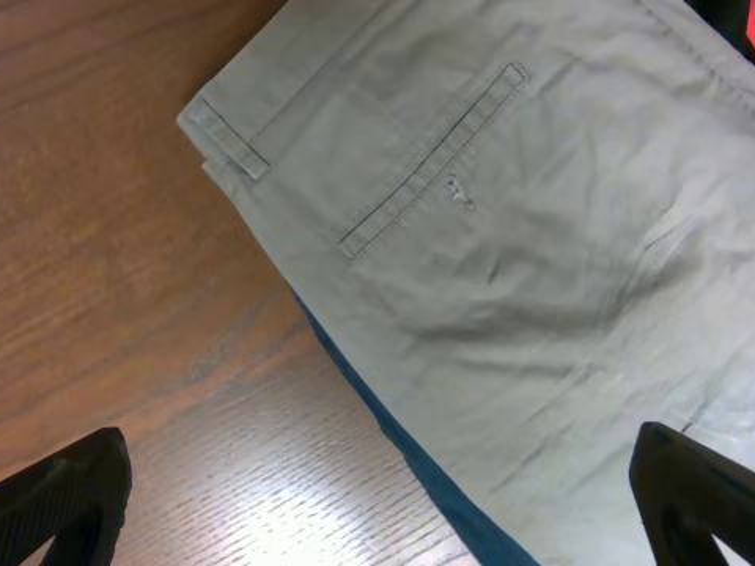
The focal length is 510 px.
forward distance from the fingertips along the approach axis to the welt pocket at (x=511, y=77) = 22.0 cm
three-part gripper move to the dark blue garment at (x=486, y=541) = 6.7 cm to the right, 20.2 cm down, 14.4 cm forward
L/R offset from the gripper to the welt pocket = 7.1 cm to the right
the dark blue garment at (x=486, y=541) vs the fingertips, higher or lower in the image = lower
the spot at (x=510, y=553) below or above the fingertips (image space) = below
